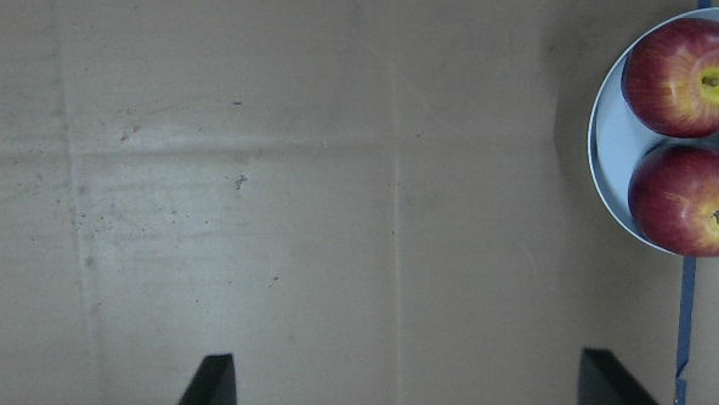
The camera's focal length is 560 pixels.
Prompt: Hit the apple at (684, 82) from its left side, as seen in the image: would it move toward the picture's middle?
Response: no

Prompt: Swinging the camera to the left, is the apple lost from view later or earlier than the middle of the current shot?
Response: earlier

